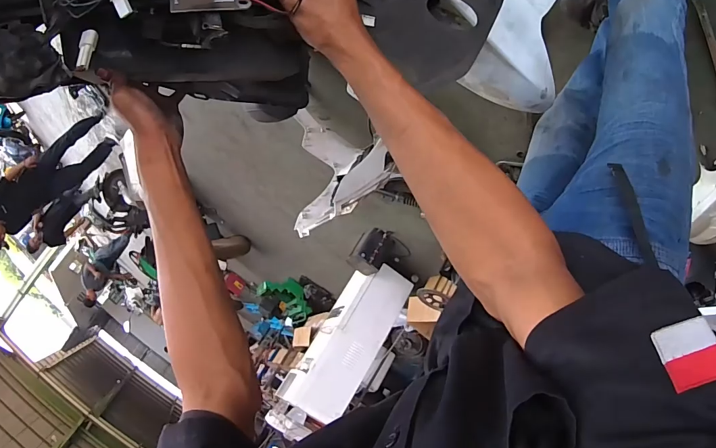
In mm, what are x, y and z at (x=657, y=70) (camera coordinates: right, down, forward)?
(378, -186, 397)

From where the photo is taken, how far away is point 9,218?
2574 millimetres

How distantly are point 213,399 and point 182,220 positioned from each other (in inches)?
6.86

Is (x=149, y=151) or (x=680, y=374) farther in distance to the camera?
(x=149, y=151)

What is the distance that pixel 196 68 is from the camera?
47.4cm

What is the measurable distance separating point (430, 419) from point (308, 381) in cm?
207.6

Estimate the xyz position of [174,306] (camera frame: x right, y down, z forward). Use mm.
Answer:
(-173, 80, 363)

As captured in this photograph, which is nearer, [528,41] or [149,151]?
[149,151]

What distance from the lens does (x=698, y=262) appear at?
3.641 ft

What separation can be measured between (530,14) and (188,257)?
1.762ft

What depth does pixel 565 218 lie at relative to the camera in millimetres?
436

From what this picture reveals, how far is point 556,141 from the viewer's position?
0.66m

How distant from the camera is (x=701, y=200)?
3.112 ft

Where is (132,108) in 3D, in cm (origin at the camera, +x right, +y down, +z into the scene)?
(-23.3, -11.5, 37.3)

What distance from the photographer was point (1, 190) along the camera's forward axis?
2470 mm

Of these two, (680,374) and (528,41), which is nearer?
(680,374)

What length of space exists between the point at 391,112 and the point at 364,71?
0.05m

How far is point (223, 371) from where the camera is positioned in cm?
35.1

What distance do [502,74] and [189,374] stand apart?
0.57 meters

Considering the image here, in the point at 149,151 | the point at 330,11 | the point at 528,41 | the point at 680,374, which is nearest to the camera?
the point at 680,374

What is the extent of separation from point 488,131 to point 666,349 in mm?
1290

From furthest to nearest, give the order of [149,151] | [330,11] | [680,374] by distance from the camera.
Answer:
[149,151], [330,11], [680,374]

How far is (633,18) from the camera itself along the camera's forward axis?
1.426ft
